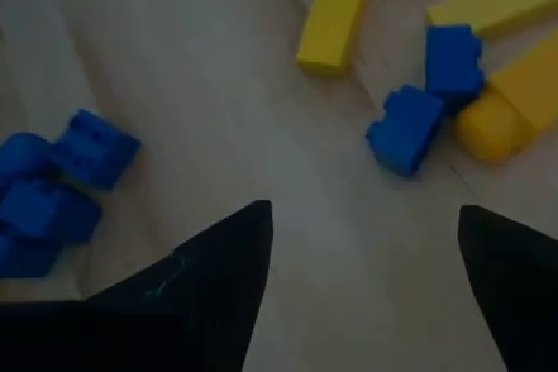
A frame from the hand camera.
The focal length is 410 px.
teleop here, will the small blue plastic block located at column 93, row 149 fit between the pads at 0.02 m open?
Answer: No
